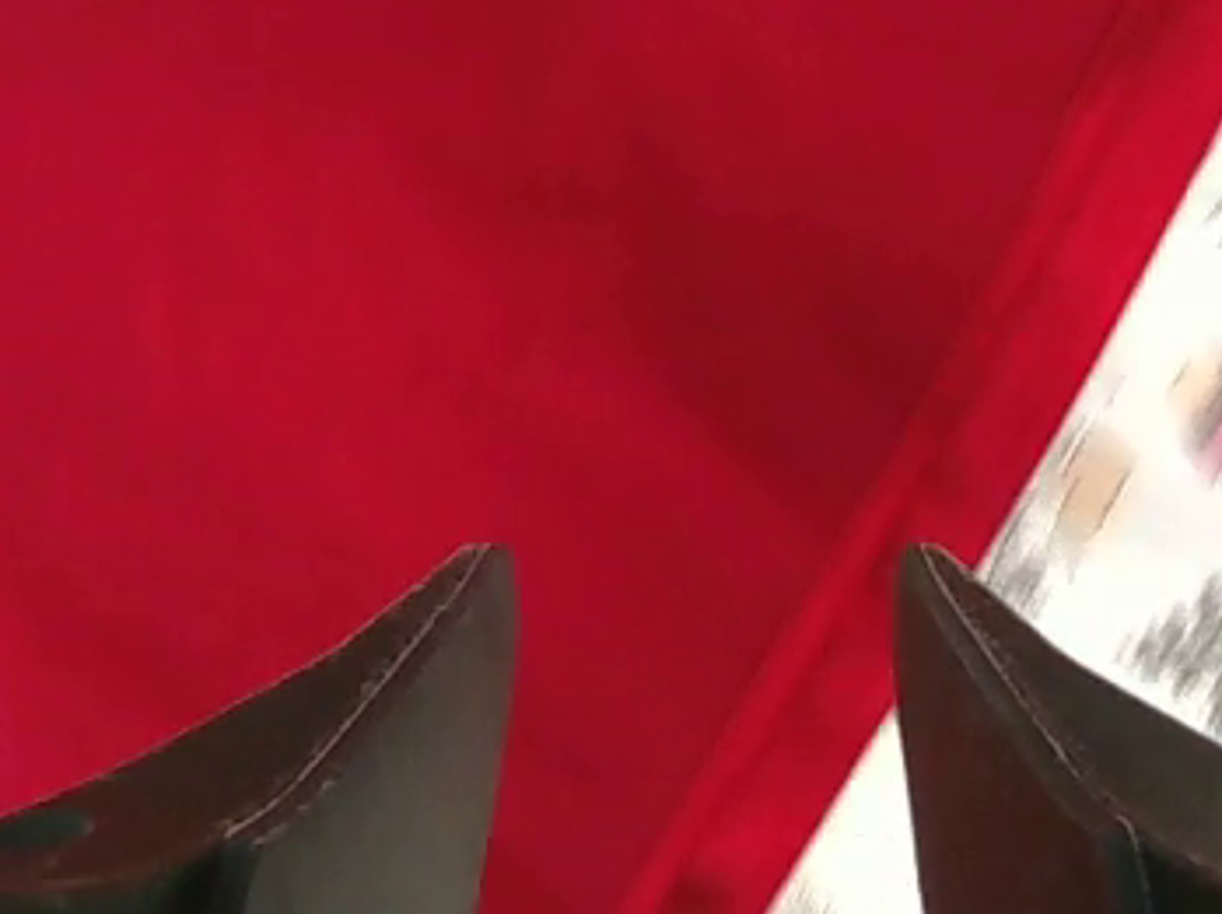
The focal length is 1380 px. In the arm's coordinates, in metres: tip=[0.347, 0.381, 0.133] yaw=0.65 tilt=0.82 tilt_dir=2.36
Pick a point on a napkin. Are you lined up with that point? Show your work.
Napkin: pixel (292, 75)
Where the gripper would land if lowered vertically: (798, 466)
Error right in the image: about -0.100 m
Error up in the image: about 0.078 m
Image right, in the arm's axes = (cos(yaw), sin(yaw)) = (cos(0.65), sin(0.65)) = (0.796, 0.605)
Image up, in the arm's axes = (-sin(yaw), cos(yaw)) = (-0.605, 0.796)
Move = error right * image right + error up * image up = -0.100 * (0.796, 0.605) + 0.078 * (-0.605, 0.796) = (-0.127, 0.002) m
Target = tip + move = (0.347, 0.381) + (-0.127, 0.002) = (0.220, 0.383) m
Length of the move = sqrt((-0.127)^2 + 0.002^2) = 0.127 m
Lined up (within 0.02 m)? 0.127 >= 0.02, so no
